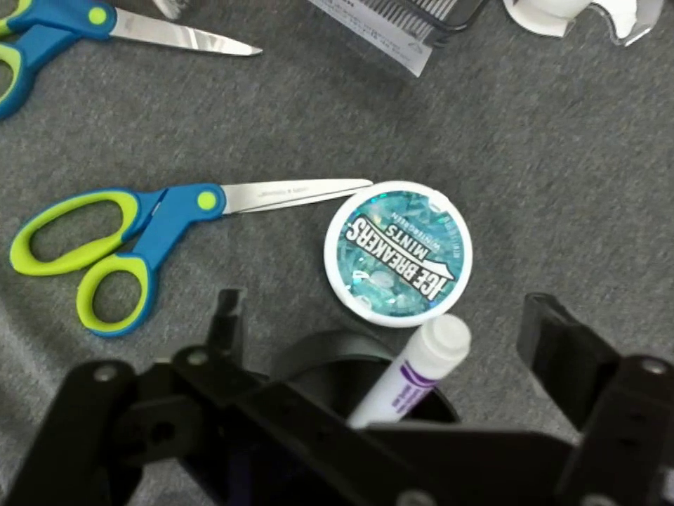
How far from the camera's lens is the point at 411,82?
299 mm

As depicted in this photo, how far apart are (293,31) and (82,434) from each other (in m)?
0.263

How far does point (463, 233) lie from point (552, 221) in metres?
0.060

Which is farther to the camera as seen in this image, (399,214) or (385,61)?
(385,61)

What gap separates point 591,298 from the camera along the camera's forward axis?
30.1 centimetres

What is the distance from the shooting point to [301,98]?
0.967 feet

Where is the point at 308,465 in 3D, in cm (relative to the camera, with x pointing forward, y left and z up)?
(7.8, 0.4, -3.2)

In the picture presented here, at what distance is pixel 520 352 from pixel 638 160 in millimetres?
194

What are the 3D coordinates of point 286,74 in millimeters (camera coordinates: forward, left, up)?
(295, 29, 103)

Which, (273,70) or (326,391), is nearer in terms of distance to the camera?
(326,391)

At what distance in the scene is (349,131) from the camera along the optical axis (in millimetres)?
296

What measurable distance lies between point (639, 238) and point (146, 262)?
27.5 cm

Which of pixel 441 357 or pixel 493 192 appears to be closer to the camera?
pixel 441 357

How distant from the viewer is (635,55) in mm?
307

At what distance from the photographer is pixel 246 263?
0.290m

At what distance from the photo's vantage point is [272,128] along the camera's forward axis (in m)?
0.293

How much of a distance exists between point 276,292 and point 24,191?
6.19 inches

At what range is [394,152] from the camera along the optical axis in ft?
0.975

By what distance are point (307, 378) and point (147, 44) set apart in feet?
0.687

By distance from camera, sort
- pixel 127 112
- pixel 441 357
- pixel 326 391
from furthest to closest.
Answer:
1. pixel 127 112
2. pixel 326 391
3. pixel 441 357

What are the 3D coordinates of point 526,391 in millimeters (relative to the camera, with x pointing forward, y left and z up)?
(298, -105, -78)

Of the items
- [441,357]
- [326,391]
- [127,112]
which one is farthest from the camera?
[127,112]

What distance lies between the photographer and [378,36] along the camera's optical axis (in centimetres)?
28.4
